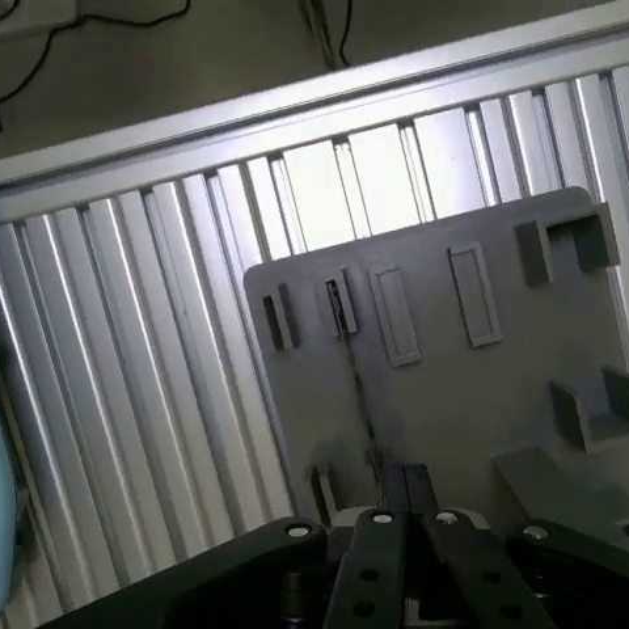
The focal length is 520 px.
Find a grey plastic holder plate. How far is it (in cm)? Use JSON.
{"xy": [482, 321], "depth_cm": 29.4}
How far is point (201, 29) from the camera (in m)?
1.147
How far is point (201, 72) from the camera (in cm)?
115.1
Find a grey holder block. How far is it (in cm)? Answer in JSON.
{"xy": [616, 425], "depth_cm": 28.4}
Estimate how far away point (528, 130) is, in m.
0.302
